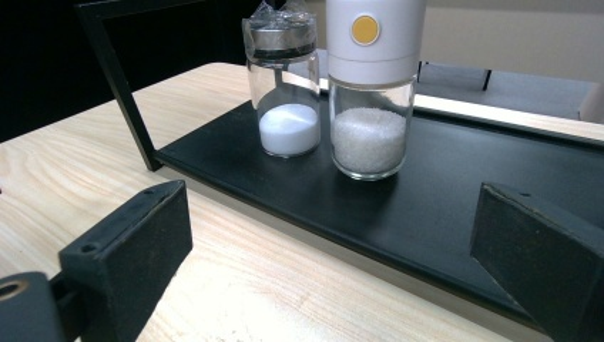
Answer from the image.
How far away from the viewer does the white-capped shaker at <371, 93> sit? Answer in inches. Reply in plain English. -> Somewhere near 7.6 inches.
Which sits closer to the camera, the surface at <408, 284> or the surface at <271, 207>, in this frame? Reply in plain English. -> The surface at <408, 284> sits closer.
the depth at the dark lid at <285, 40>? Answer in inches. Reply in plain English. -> It's about 8.6 inches away.
